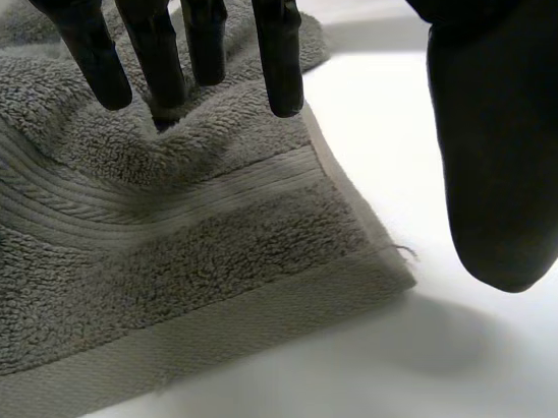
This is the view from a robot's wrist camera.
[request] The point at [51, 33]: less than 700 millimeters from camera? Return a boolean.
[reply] true
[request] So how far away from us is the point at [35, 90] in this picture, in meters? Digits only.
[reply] 0.168
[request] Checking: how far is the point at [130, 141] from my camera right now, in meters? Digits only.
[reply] 0.186
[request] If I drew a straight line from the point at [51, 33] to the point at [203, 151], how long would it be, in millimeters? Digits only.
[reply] 225
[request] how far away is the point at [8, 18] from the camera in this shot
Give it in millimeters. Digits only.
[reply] 326
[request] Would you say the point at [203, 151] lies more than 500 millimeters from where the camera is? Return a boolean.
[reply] false
